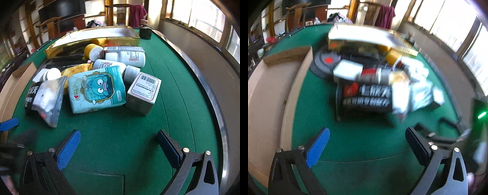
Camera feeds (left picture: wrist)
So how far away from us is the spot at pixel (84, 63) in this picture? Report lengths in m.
0.182 m
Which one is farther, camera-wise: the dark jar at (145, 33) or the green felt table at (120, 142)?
the dark jar
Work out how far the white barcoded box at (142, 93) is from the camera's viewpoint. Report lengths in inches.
4.3 in
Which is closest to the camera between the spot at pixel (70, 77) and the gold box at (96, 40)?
the spot at pixel (70, 77)
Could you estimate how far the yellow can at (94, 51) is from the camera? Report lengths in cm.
18.0 cm
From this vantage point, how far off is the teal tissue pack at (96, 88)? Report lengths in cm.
11.8 cm
